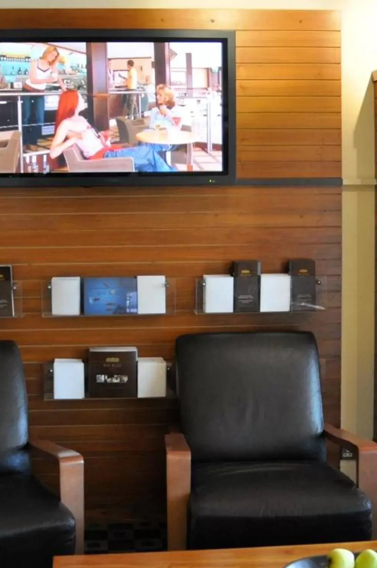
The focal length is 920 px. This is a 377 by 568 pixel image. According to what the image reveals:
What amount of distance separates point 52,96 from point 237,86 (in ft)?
2.81

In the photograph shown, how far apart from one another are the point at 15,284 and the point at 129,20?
1313 millimetres

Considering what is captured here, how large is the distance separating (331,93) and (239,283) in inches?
39.0

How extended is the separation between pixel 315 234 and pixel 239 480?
4.19 ft

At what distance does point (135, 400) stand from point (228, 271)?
2.43ft

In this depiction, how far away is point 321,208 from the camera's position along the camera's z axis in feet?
14.2

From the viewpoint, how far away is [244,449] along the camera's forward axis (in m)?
3.95

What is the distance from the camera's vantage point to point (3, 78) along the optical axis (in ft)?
13.0

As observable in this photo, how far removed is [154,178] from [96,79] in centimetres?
50

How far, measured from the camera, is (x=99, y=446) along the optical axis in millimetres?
4329

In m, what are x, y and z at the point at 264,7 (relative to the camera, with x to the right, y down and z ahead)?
(0.36, -1.29, 4.22)

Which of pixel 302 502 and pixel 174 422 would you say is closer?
pixel 302 502

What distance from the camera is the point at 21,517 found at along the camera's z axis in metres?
3.32

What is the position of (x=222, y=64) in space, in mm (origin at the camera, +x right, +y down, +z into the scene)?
(151, -983, 4056)

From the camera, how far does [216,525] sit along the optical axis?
3450 millimetres

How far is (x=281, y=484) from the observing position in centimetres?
359

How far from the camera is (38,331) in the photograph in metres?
4.23

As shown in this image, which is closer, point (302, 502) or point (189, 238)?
point (302, 502)

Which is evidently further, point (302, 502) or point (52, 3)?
point (52, 3)

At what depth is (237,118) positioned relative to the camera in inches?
166

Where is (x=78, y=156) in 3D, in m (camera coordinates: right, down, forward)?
(-0.49, -0.56, 4.03)
